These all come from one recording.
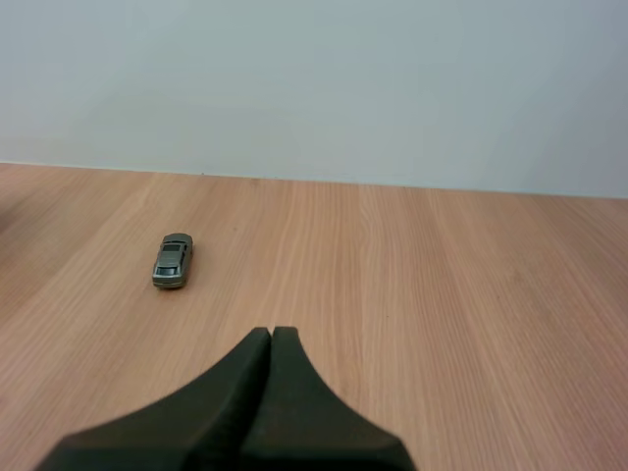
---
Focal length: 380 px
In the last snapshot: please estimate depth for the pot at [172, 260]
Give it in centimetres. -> 31.7 cm
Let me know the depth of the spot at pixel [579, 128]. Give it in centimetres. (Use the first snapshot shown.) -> 43.3 cm
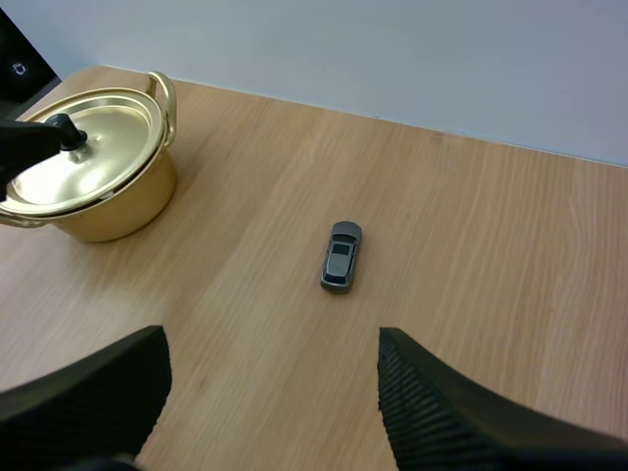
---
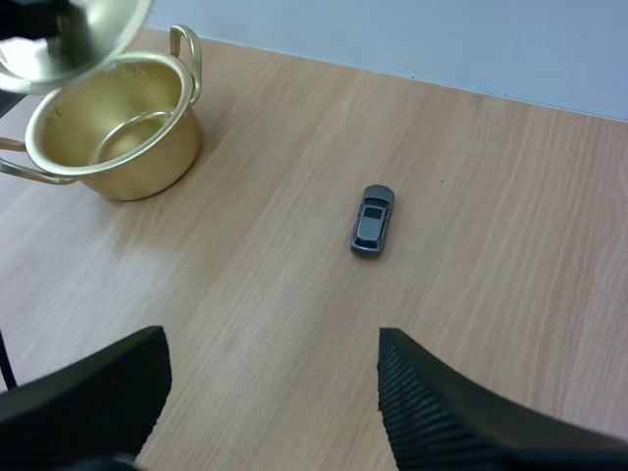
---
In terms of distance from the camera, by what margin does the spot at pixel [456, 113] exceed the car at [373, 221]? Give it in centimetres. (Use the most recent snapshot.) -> 7.3 cm
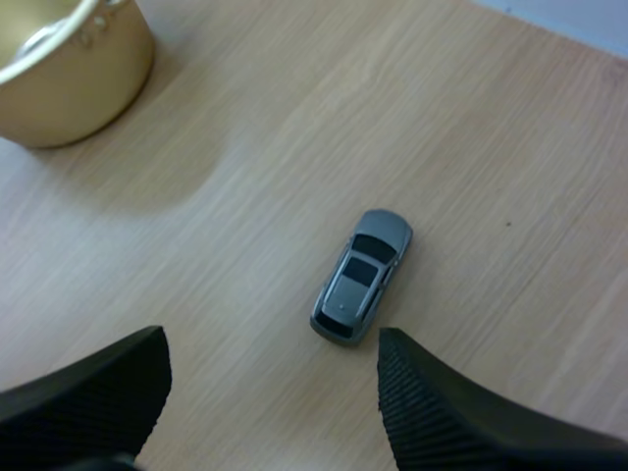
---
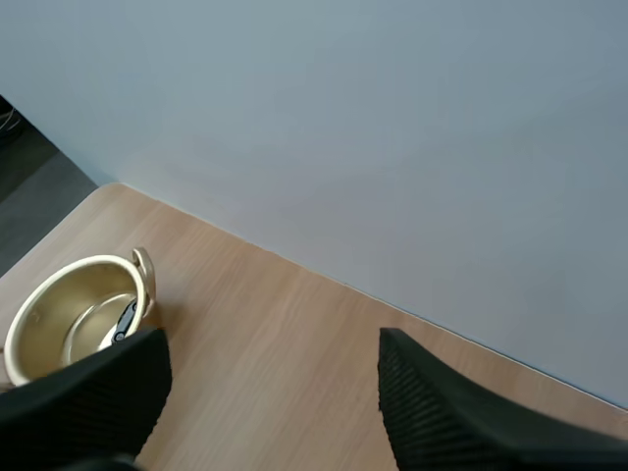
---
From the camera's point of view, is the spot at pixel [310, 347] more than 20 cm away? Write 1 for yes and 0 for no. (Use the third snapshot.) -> 1
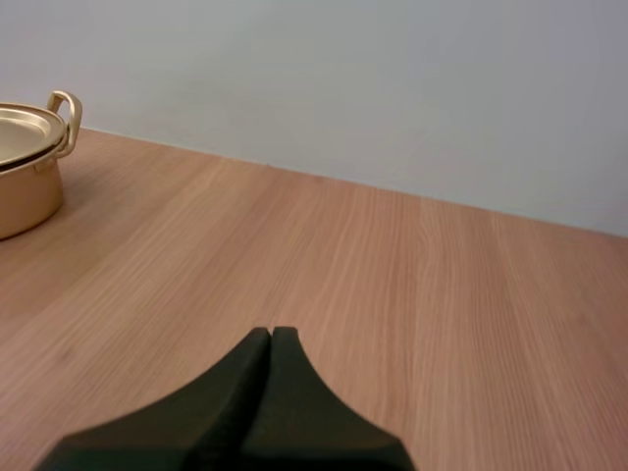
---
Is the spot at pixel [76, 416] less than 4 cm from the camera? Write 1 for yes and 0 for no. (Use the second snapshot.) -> 0
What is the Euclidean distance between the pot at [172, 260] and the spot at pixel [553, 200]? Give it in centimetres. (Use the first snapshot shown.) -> 44.9 cm
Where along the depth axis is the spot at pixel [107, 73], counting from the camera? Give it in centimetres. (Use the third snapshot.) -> 40.0 cm
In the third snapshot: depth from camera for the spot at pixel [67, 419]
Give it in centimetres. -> 7.1 cm
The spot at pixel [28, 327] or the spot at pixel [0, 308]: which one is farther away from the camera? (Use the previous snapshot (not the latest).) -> the spot at pixel [0, 308]
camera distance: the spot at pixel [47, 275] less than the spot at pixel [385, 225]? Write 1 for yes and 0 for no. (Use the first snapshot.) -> 1
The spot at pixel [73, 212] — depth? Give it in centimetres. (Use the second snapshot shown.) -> 32.1 cm
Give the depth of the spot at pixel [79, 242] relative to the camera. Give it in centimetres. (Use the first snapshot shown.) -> 36.7 cm
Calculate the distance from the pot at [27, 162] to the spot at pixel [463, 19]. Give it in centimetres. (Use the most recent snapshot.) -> 41.8 cm
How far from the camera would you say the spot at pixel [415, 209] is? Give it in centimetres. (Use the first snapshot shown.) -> 44.3 cm
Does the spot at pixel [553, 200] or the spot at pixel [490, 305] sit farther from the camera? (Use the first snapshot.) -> the spot at pixel [553, 200]
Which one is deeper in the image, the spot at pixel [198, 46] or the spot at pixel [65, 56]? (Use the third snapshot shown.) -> the spot at pixel [198, 46]
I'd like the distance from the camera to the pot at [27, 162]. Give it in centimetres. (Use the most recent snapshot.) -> 31.8 cm
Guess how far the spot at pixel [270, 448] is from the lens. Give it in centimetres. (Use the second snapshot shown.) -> 26.2 cm
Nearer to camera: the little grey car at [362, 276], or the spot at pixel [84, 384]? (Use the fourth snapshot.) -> the spot at pixel [84, 384]
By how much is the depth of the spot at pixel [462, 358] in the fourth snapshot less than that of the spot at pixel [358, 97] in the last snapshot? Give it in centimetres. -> 26.0 cm
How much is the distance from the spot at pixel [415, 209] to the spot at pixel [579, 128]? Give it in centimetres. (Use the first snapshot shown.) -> 21.0 cm
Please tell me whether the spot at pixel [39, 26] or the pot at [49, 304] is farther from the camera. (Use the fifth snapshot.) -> the pot at [49, 304]
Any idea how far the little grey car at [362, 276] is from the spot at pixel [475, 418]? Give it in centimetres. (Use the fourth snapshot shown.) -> 10.7 cm
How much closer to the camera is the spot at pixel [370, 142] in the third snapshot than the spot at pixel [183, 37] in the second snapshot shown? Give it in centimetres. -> 8.6 cm
